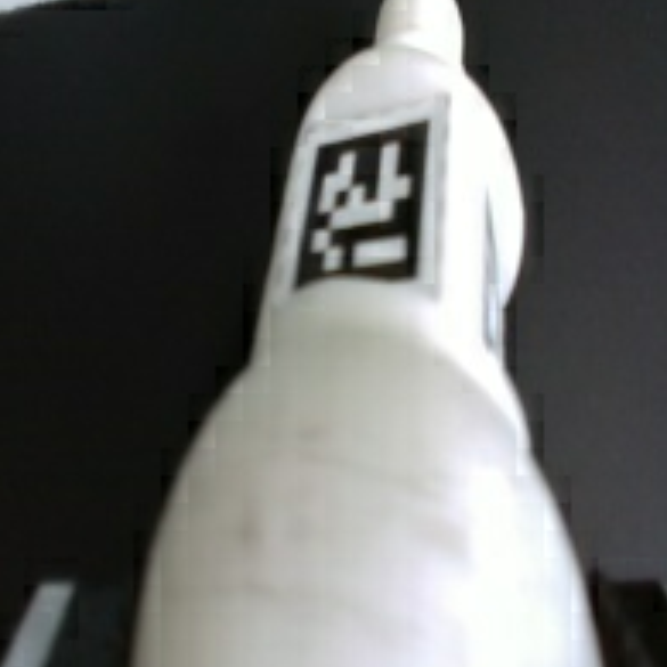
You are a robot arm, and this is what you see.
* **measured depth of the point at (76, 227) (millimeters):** 126
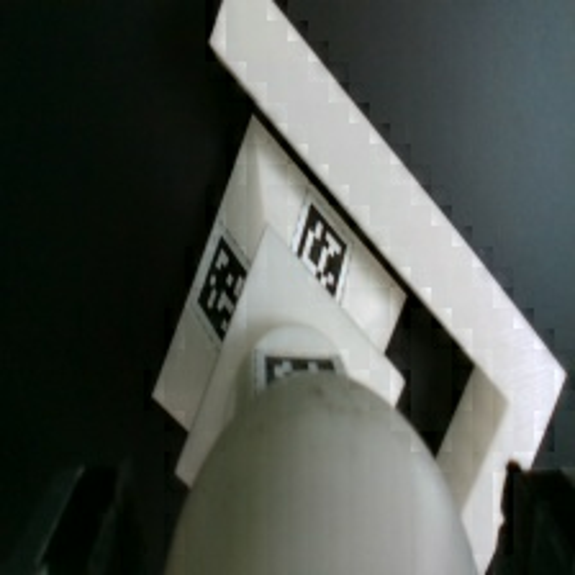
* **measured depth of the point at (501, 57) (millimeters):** 190
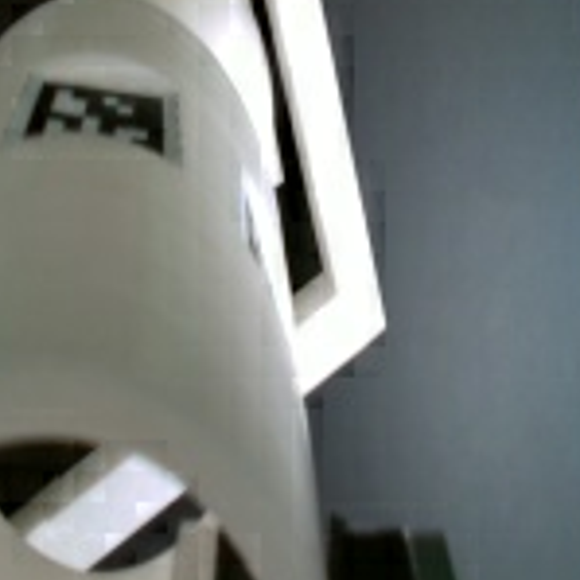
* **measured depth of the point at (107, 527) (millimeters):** 294
